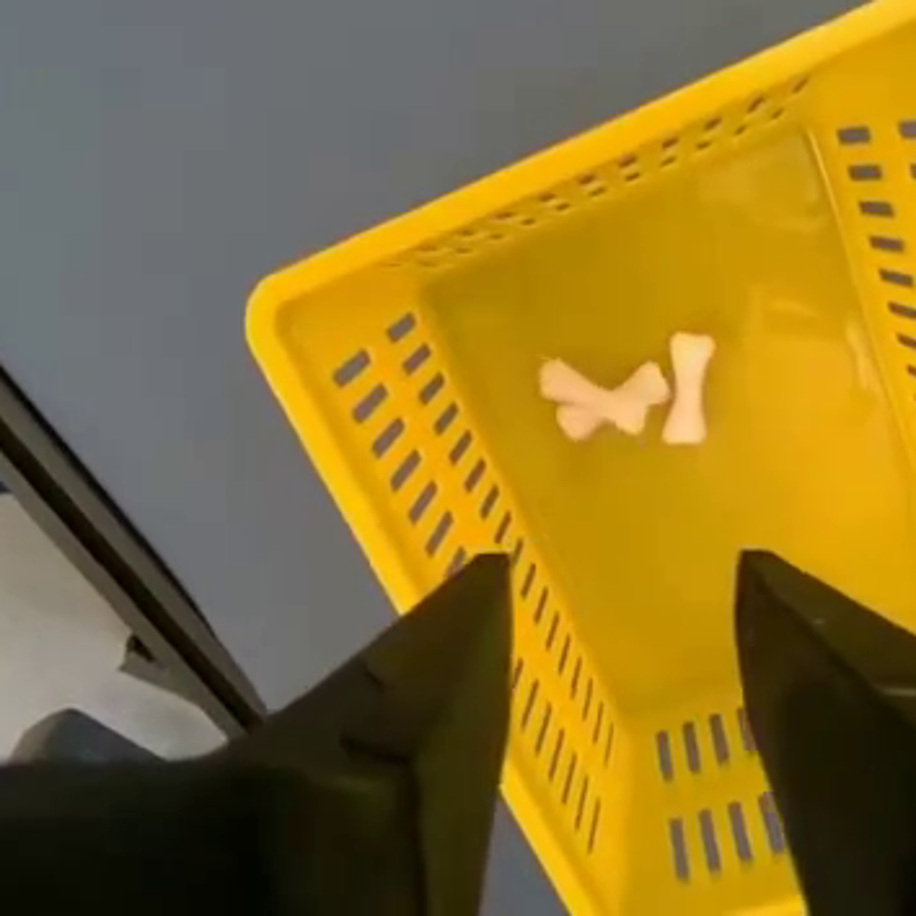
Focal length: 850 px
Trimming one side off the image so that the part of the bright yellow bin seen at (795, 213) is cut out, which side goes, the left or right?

right

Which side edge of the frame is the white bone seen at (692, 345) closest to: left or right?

right

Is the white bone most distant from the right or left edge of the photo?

left

